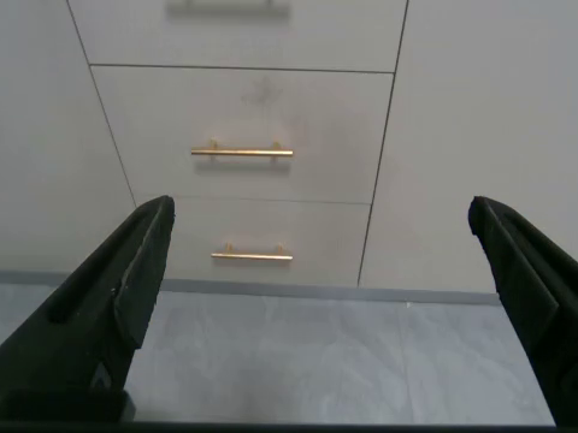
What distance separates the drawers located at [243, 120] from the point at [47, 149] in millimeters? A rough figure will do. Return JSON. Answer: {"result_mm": 317}
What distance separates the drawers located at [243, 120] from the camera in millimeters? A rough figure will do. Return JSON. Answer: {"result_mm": 546}
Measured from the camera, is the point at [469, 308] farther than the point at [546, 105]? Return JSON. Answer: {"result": true}
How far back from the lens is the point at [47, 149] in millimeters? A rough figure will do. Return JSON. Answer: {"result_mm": 608}
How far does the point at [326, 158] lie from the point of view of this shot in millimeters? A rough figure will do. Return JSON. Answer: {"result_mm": 580}
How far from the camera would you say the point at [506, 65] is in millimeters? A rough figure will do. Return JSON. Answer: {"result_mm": 474}
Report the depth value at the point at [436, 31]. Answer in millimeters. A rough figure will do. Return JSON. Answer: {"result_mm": 452}
